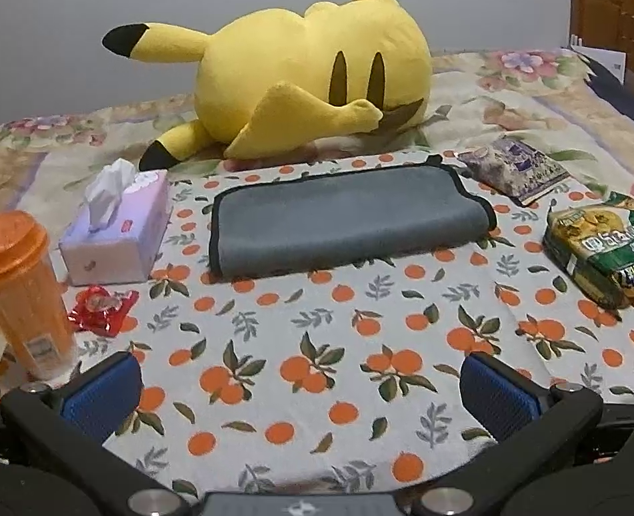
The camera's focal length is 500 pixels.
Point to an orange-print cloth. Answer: (300, 367)
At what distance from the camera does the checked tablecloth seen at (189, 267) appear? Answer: No checked tablecloth in view, so I can't say.
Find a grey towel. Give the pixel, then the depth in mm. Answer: (347, 223), 531mm
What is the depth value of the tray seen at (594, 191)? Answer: I can't tell, because I don't see any tray.
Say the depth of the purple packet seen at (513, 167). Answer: Roughly 592mm
